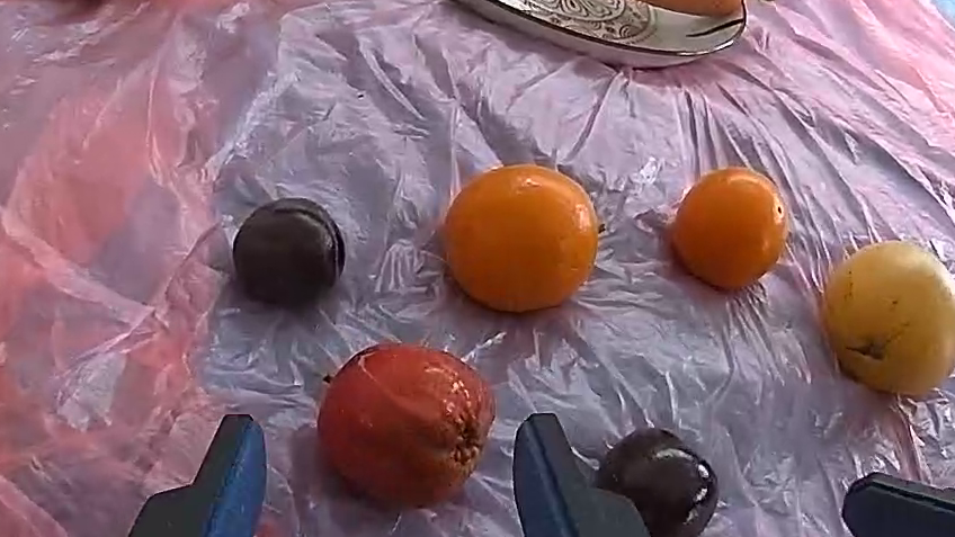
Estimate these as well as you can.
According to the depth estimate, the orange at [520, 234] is 172 millimetres from the camera.
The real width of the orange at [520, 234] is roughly 41 millimetres.
